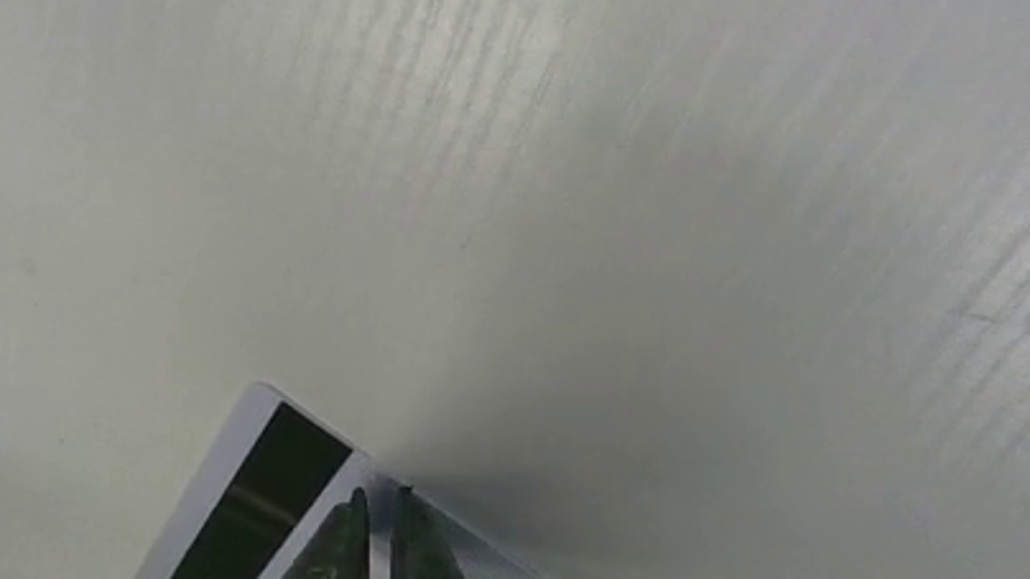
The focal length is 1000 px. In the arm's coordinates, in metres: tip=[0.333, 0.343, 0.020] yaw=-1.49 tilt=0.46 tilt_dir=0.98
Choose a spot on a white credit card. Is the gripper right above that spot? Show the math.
White credit card: pixel (276, 473)
Spot straight below the gripper: (391, 506)
Error right in the picture ≈ -0.020 m
Error up in the picture ≈ 0.002 m
Picture right, in the arm's axes = (cos(yaw), sin(yaw)) = (cos(-1.49), sin(-1.49)) = (0.081, -0.997)
Picture up, in the arm's axes = (-sin(yaw), cos(yaw)) = (0.997, 0.081)
Move = error right × picture right + error up × picture up = -0.020 × (0.081, -0.997) + 0.002 × (0.997, 0.081) = (0.000, 0.020) m
New position = tip + move = (0.333, 0.343) + (0.000, 0.020) = (0.333, 0.363) m
Distance to move = √(0.000² + 0.020²) = 0.02000 m
Lined up (within 0.02 m)? 0.02000 ≥ 0.02, so no
